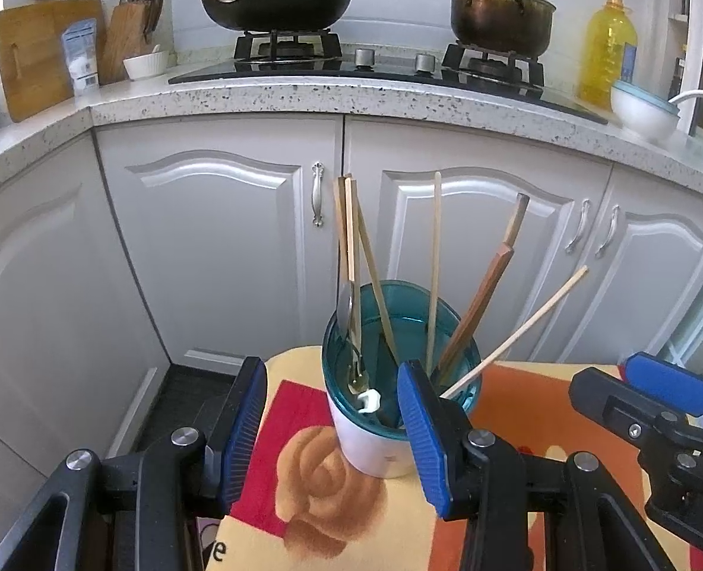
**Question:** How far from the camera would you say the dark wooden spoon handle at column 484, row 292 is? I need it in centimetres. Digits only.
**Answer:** 23.9

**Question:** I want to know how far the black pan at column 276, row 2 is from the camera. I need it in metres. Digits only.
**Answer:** 0.492

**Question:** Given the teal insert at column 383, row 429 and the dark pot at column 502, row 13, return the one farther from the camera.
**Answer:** dark pot

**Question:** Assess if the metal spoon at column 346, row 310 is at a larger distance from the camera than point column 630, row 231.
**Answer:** Nope

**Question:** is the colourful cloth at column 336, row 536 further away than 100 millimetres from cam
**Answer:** Yep

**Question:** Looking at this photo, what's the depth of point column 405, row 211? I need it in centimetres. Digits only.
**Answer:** 56.3

